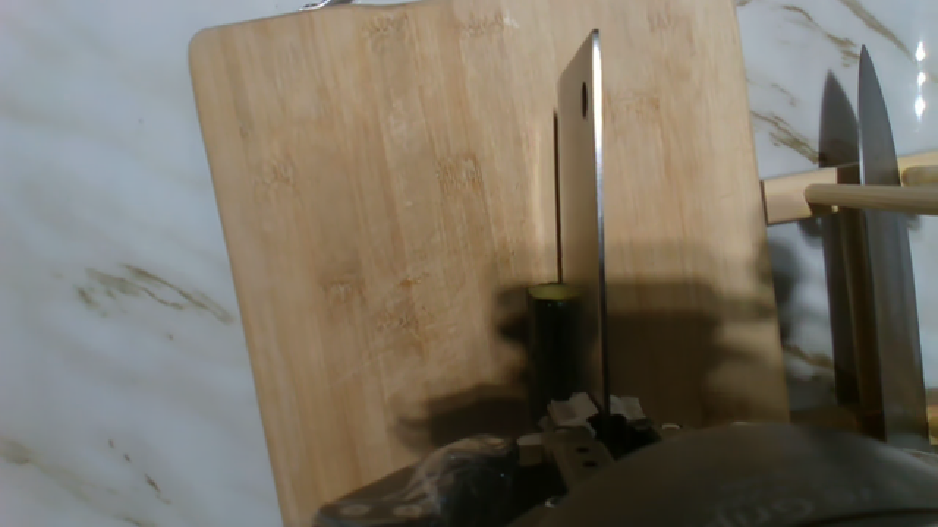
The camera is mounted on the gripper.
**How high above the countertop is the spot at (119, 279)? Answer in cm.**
Approximately 0.0 cm

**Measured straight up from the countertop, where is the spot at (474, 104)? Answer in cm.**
Approximately 1.8 cm

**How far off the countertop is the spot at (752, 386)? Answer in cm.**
Approximately 1.9 cm

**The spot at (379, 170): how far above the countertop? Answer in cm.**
Approximately 1.8 cm

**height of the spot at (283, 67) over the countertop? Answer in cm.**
Approximately 1.8 cm

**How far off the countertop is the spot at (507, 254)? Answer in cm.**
Approximately 1.7 cm

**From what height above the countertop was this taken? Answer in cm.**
Approximately 31.1 cm

